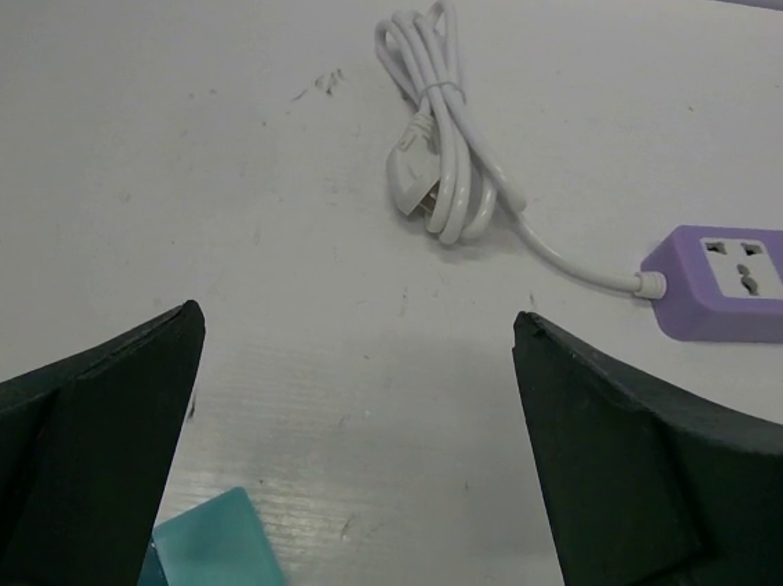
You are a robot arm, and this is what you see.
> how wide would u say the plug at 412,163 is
2.8 cm
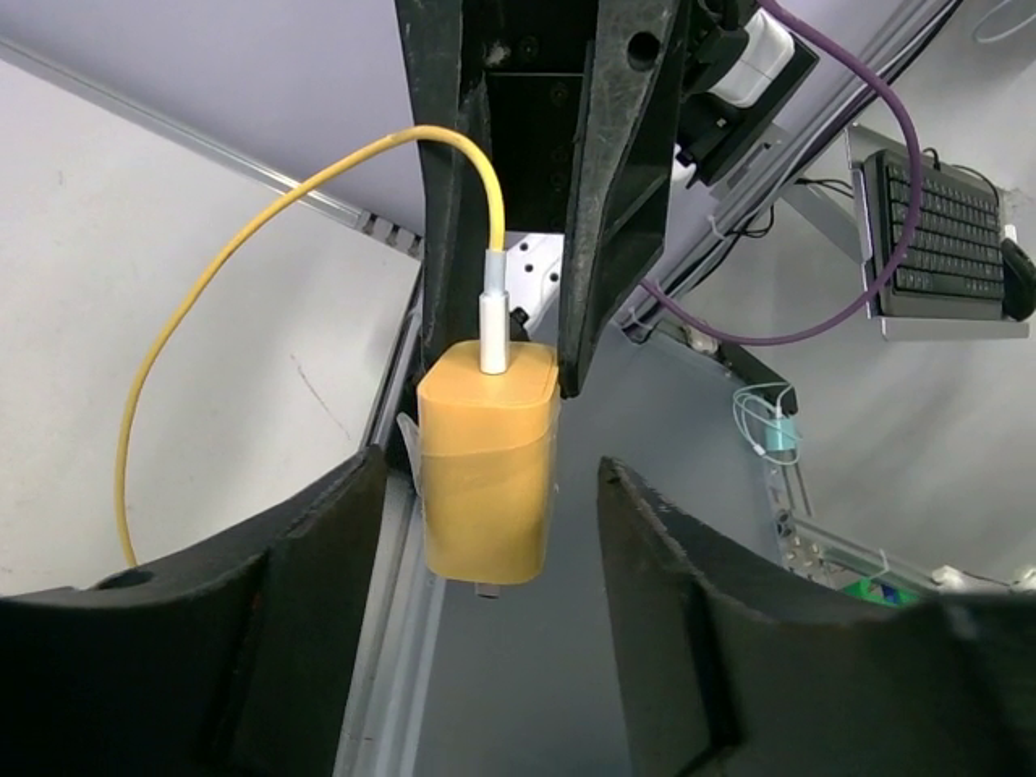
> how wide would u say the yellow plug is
2.8 cm
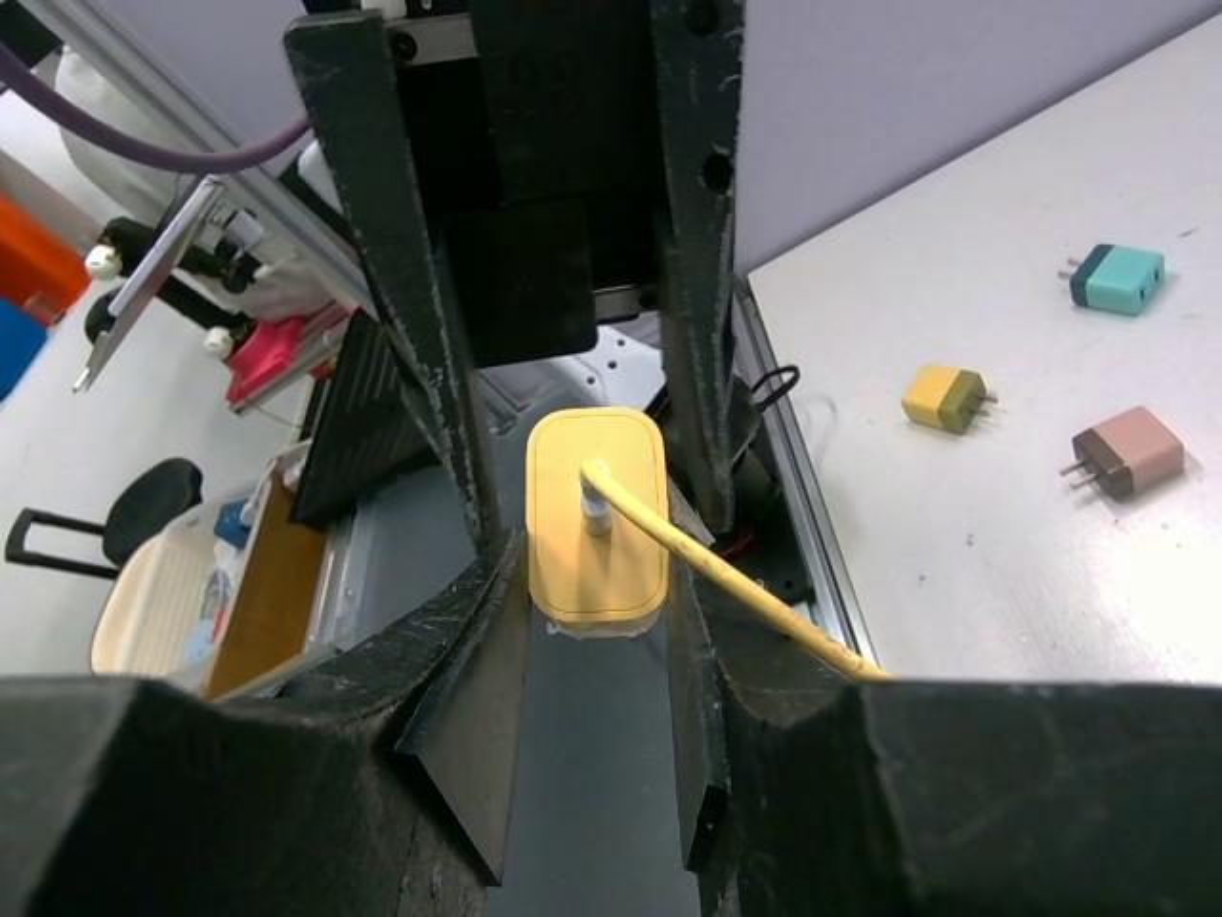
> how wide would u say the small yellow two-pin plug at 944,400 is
5.2 cm
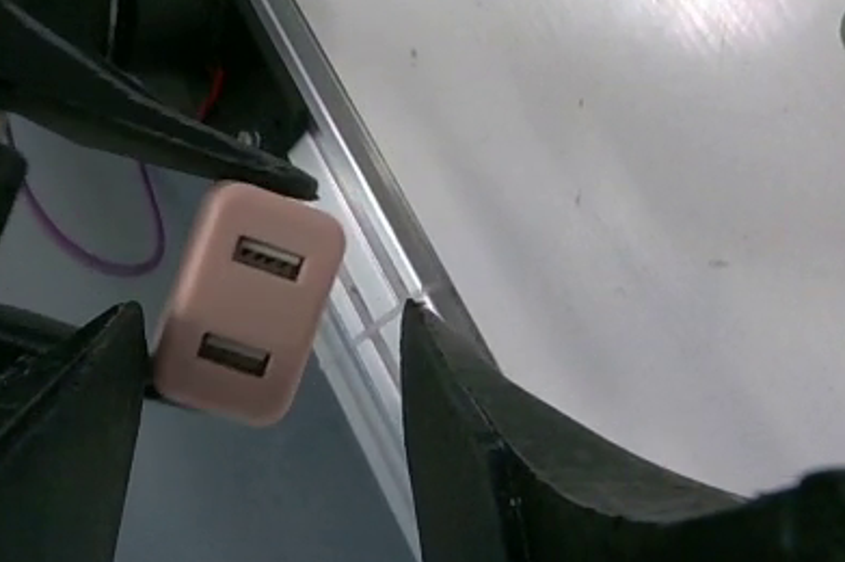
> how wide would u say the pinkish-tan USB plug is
2.6 cm
